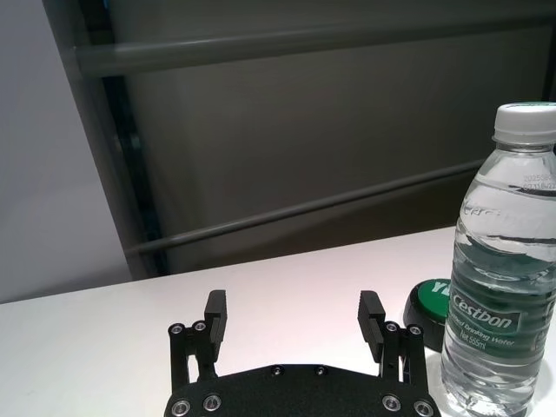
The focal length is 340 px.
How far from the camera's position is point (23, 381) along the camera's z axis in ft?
1.114

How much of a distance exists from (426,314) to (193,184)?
0.489 metres

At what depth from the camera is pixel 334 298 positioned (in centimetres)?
40.5

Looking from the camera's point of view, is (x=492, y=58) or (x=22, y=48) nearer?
(x=22, y=48)

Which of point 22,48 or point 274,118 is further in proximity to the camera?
point 274,118

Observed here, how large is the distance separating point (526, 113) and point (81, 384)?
16.39 inches

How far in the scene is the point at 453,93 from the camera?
0.827 m

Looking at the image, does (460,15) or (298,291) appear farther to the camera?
(460,15)

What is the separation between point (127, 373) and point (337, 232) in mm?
648

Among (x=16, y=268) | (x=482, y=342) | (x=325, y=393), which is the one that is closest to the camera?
(x=325, y=393)

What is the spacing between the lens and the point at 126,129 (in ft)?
1.909

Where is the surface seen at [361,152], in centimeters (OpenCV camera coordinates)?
(20.1, -12.9, 79.1)

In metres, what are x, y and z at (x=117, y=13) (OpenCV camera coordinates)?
(-0.245, -0.303, 0.525)

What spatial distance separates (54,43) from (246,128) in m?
0.344

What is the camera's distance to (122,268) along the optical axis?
509 mm

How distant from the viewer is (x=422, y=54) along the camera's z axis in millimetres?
750

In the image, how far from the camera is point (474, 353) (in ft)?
0.753

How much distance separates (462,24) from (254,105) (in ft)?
1.618

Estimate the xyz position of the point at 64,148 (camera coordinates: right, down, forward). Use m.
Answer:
(-0.265, -0.075, 0.424)

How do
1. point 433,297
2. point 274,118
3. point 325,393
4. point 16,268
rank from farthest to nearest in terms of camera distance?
point 274,118
point 16,268
point 433,297
point 325,393

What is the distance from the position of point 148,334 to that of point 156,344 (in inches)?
0.82

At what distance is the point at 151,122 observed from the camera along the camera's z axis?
60.3cm

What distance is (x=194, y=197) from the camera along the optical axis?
682 mm
